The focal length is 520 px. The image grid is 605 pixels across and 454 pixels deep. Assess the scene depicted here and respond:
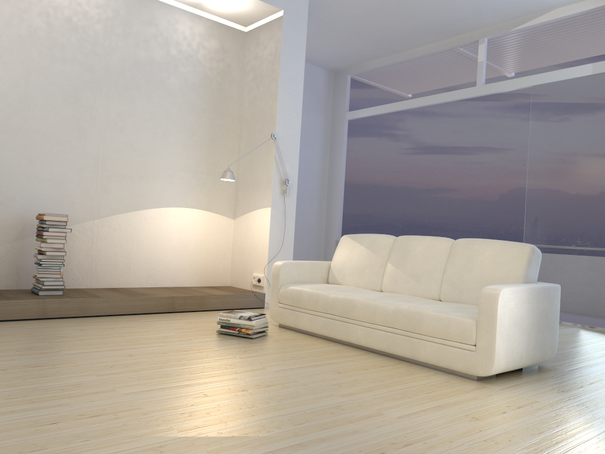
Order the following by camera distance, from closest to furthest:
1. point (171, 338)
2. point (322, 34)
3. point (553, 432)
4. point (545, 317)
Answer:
point (553, 432) < point (545, 317) < point (171, 338) < point (322, 34)

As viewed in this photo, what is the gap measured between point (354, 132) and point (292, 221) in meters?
6.54

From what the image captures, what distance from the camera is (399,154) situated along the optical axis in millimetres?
11732

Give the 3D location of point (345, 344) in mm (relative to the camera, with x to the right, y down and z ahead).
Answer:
(326, 885, 3935)

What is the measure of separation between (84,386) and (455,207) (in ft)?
33.0

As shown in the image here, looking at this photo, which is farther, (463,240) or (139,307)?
(139,307)

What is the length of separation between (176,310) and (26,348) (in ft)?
5.91

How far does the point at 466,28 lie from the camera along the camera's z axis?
22.0ft

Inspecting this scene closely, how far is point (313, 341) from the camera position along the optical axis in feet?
13.1

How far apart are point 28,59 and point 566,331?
228 inches

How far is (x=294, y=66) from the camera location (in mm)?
5807

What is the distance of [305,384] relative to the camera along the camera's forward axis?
9.21 ft

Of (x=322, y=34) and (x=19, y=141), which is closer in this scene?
(x=19, y=141)

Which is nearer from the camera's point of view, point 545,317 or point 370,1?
point 545,317

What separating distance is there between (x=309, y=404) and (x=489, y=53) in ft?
20.8

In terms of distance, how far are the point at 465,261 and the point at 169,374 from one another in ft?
7.37

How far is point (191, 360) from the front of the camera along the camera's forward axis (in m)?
3.16

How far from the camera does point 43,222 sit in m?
4.49

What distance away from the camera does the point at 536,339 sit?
331cm

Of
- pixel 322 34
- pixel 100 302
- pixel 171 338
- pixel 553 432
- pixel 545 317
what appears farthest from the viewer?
pixel 322 34

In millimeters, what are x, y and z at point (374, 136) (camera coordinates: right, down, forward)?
(1621, -2035, 11834)

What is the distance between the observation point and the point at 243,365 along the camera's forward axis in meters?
3.14

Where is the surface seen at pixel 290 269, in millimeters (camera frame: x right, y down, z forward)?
(-102, 373, 4621)
